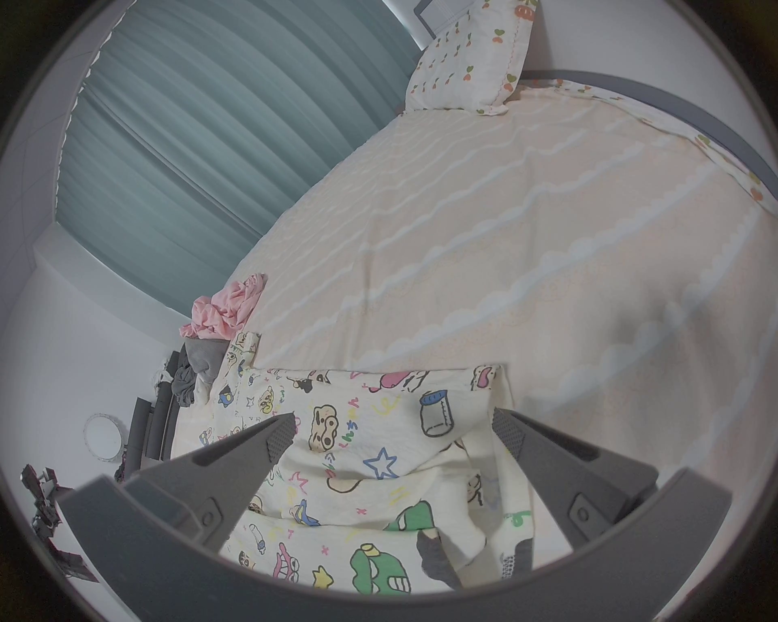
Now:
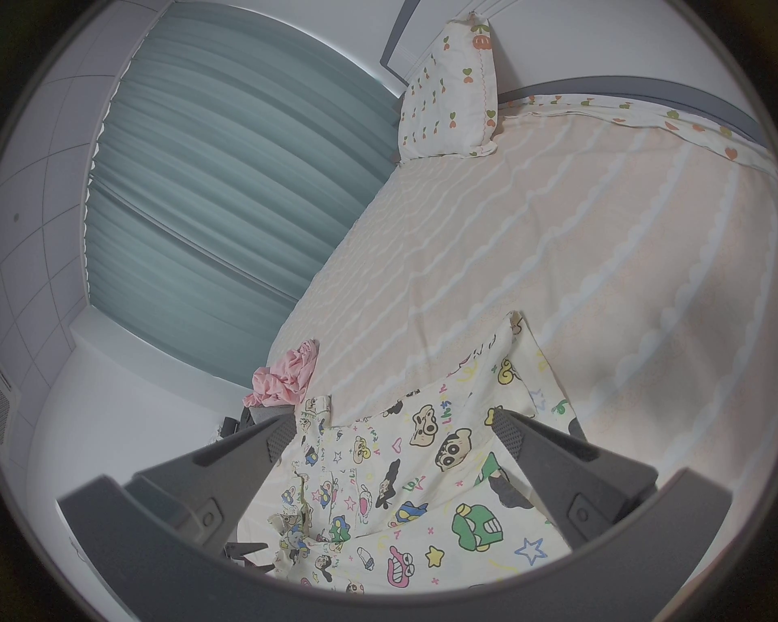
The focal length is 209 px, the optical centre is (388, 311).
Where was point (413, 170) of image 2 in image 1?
[414, 119]
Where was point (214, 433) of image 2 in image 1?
[161, 368]
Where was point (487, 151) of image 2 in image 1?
[496, 112]
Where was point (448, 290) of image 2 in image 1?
[409, 230]
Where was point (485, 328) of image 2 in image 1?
[440, 275]
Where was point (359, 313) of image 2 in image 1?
[312, 249]
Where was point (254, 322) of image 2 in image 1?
[214, 254]
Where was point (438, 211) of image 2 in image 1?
[424, 156]
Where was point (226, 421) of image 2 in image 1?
[173, 355]
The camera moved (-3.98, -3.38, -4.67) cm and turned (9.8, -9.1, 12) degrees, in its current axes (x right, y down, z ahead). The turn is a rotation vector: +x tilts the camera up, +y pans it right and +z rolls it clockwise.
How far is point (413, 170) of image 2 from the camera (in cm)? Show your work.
In image 1: (414, 119)
Lens distortion: too large to triangulate
Depth by eye: about 70.3 cm
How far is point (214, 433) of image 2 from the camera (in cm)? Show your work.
In image 1: (161, 368)
Lens distortion: too large to triangulate
Depth by eye: about 178.4 cm
